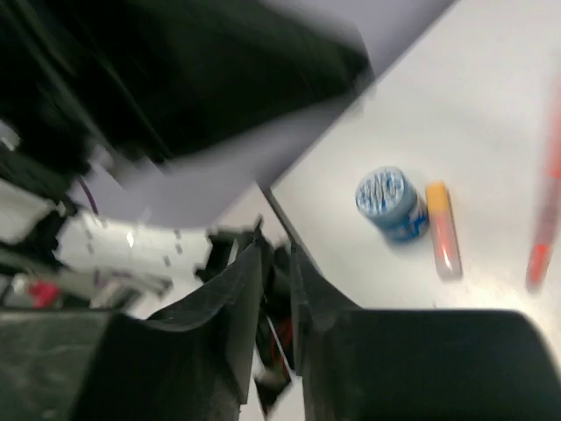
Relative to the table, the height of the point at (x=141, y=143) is 0.326 meters.
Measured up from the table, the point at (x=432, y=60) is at 0.000 meters.
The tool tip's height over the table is 0.262 meters.
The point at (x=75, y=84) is 0.355 meters above the table.
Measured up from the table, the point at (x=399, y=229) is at 0.033 meters.
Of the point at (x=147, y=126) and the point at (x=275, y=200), the point at (x=275, y=200) is lower.
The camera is 0.355 meters above the table.
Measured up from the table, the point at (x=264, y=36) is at 0.329 meters.
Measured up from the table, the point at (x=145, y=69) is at 0.342 meters.
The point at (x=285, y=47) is 0.324 meters above the table.
